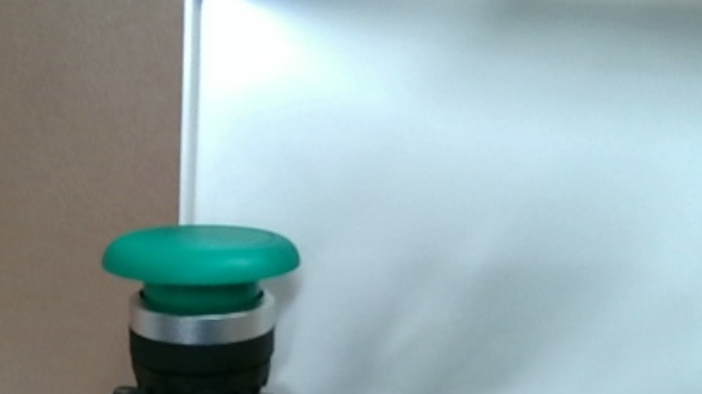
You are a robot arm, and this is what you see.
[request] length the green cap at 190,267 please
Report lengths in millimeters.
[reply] Around 37 mm.
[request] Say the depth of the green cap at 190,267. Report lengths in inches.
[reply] Around 5.1 in.
